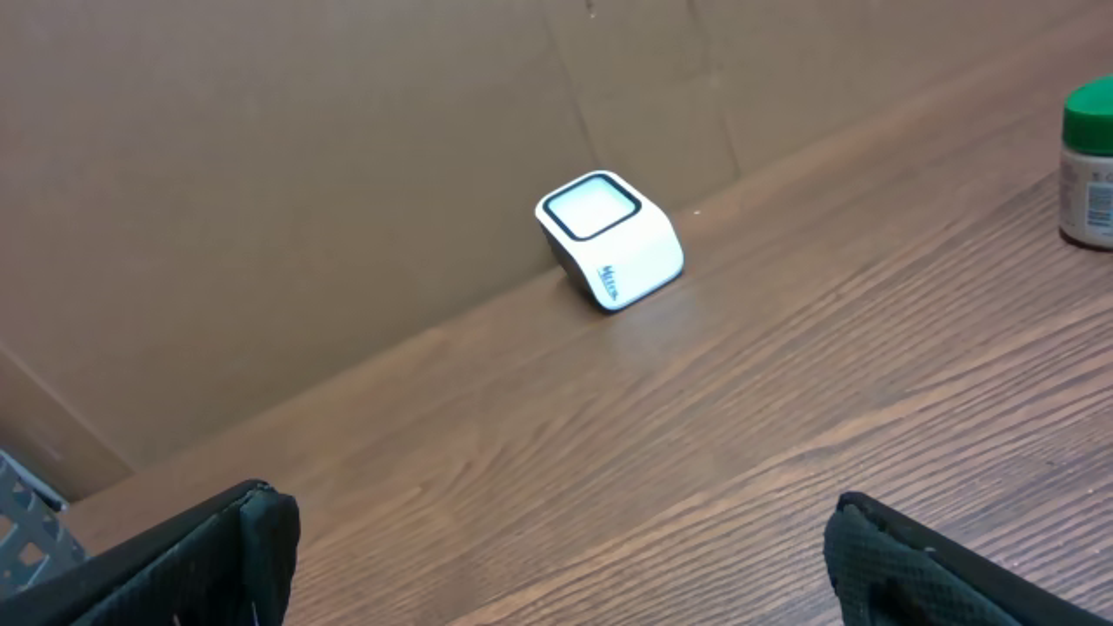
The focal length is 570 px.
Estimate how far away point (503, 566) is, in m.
0.314
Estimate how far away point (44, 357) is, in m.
0.597
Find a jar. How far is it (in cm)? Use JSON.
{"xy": [1087, 113], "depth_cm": 30.2}
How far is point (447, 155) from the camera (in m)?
0.577
